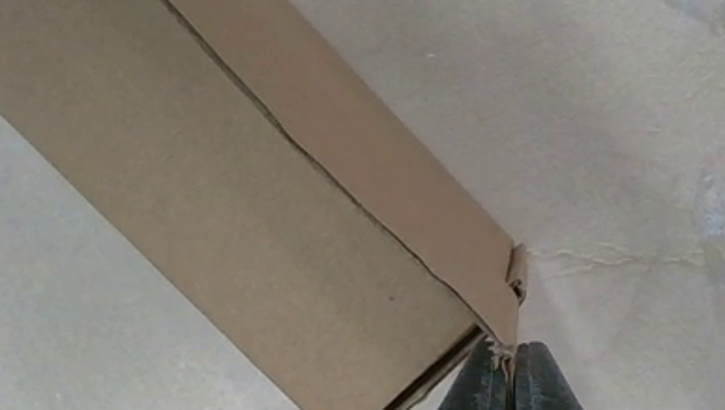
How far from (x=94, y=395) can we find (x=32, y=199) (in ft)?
0.215

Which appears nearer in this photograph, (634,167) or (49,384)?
(634,167)

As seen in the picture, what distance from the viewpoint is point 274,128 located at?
0.171 metres

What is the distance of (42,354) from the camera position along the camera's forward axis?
283mm

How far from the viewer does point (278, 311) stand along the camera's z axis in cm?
17.1

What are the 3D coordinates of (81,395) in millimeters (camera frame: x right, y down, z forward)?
(-90, 63, 281)

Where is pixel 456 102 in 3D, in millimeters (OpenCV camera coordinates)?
(30, -32, 259)

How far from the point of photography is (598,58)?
0.826 ft

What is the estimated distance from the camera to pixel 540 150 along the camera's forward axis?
255mm

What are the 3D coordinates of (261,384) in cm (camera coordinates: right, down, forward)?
(-3.2, 5.9, 27.2)

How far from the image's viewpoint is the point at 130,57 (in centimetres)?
17.5

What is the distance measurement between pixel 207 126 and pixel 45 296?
13.7cm

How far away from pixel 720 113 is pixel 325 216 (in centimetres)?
14.6

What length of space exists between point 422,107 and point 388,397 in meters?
0.118

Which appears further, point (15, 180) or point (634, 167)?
point (15, 180)

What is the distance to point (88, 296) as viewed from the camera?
11.01 inches

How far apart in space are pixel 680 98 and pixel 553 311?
7.9 centimetres

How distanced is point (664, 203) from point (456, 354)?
4.73 inches

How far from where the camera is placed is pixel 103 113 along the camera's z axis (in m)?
0.176

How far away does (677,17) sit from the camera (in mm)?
248

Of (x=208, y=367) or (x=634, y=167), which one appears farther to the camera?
(x=208, y=367)
